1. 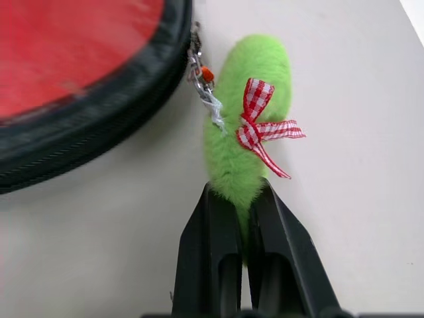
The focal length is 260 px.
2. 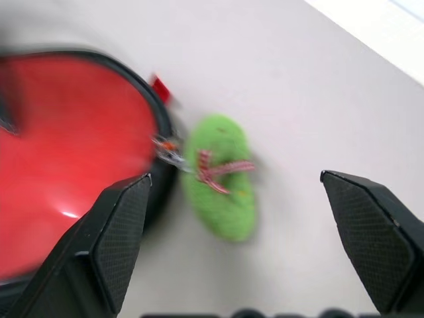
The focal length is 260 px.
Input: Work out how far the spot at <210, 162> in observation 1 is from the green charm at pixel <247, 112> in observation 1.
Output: Approx. 19 millimeters
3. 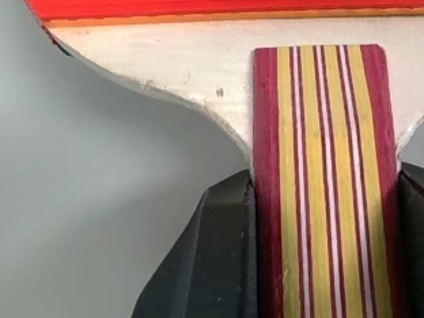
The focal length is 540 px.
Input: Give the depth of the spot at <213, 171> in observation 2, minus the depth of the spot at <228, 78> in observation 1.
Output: 84 millimeters
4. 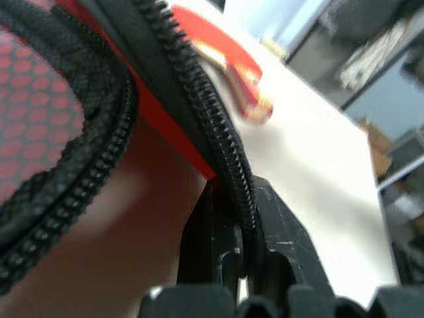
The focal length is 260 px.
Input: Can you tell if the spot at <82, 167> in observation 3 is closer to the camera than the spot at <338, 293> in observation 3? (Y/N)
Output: N
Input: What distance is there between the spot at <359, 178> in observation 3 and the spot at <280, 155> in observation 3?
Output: Approx. 13 millimeters
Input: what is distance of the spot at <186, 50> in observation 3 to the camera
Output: Approx. 102 millimeters
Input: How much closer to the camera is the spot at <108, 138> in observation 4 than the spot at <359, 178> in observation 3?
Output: 25 millimeters
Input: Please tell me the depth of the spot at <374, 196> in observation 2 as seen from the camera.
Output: Approx. 73 millimeters
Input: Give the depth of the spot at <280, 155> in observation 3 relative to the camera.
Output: Approx. 85 millimeters
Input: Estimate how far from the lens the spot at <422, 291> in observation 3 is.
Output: Approx. 70 millimeters
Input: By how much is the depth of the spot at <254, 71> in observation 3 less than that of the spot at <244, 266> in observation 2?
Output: 64 millimeters
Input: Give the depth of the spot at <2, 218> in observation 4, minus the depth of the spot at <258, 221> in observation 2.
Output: -124 millimeters
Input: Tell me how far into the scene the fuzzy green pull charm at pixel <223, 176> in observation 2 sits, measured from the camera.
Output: Approx. 178 millimeters
